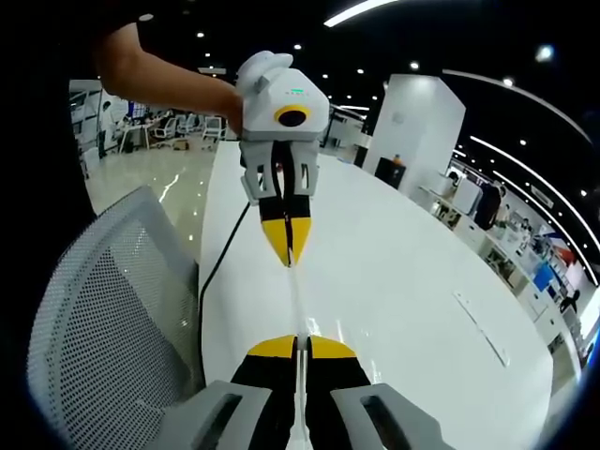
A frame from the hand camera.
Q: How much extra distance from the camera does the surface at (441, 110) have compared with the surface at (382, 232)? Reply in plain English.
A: By about 1.22 meters.
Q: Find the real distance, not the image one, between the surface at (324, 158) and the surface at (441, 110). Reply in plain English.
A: Around 2.18 meters, point to point.
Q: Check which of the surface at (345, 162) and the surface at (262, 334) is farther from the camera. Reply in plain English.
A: The surface at (345, 162).
